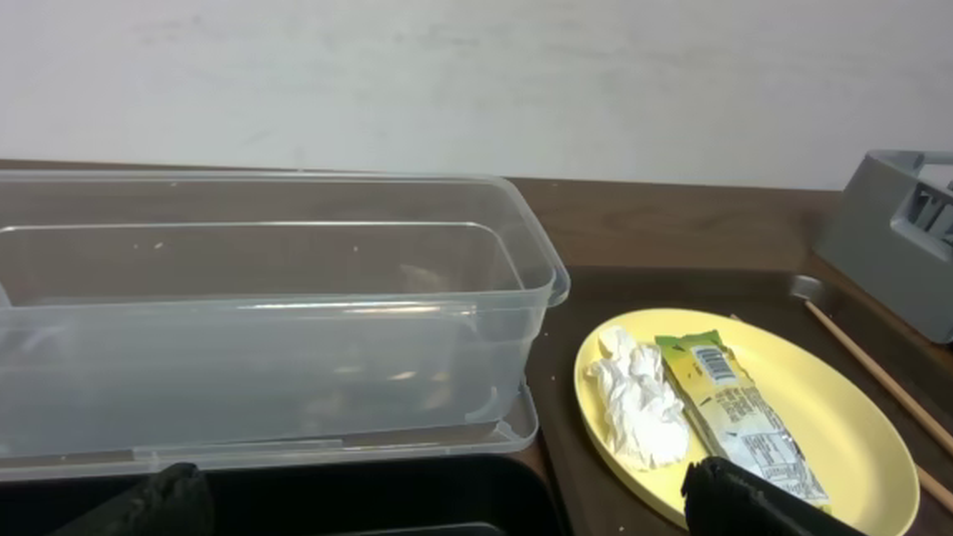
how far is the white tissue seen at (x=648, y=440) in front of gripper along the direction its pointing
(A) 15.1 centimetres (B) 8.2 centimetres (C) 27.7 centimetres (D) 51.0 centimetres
(A) 15.1 centimetres
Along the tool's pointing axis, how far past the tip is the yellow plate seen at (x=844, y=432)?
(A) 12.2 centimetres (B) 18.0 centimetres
(B) 18.0 centimetres
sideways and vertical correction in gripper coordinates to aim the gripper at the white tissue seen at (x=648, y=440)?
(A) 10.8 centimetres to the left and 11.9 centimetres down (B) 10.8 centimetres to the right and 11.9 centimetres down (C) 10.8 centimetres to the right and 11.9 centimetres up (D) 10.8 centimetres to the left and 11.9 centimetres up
(B) 10.8 centimetres to the right and 11.9 centimetres down
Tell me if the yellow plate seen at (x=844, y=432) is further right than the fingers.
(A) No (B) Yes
(B) Yes
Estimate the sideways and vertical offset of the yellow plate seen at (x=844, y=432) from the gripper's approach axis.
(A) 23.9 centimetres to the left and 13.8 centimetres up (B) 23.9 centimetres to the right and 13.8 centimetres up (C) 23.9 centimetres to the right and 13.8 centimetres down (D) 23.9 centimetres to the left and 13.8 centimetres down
(C) 23.9 centimetres to the right and 13.8 centimetres down
